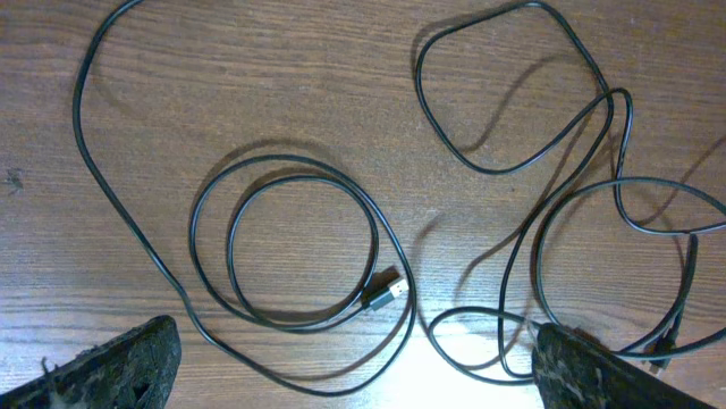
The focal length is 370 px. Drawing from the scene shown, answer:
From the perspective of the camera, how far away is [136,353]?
3.02 inches

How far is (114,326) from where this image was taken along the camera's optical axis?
0.23 m

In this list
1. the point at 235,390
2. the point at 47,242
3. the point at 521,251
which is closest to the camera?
the point at 47,242

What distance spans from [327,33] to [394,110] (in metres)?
0.07

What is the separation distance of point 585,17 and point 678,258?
211 mm

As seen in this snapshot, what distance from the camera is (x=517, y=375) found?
28.9cm

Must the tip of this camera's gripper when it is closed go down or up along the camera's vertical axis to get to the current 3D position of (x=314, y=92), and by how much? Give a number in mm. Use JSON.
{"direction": "up", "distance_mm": 106}

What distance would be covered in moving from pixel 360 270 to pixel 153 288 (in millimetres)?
134

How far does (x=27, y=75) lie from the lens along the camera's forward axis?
20.9 centimetres

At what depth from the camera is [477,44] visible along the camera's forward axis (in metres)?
0.25

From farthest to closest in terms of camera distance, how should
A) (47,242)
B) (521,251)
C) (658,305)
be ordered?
(658,305)
(521,251)
(47,242)

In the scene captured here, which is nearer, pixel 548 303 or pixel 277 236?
pixel 277 236

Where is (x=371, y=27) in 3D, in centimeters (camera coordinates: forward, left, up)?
(23.9, -0.8, 11.4)

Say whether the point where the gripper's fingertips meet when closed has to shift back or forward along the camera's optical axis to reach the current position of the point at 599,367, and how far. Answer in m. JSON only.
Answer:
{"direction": "back", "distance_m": 0.025}

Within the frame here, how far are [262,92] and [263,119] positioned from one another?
0.02m

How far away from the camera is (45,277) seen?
22.3 centimetres

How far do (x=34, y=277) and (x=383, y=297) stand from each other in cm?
21.7

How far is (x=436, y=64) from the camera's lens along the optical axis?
24.9 centimetres

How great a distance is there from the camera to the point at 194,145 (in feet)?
0.75

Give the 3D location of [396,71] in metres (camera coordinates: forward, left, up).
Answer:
(0.245, -0.024, 0.088)

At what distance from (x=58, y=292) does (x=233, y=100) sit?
0.16 m

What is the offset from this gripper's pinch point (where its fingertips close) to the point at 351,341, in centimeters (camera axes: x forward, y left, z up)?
(16.7, 0.6, -6.3)

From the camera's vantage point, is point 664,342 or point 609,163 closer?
point 609,163

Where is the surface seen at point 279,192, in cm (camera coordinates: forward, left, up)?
(24.1, 5.2, 0.7)

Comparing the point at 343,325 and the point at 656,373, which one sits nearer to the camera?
the point at 343,325

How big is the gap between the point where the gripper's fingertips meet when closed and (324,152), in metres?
0.17

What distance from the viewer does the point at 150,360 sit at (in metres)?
0.08
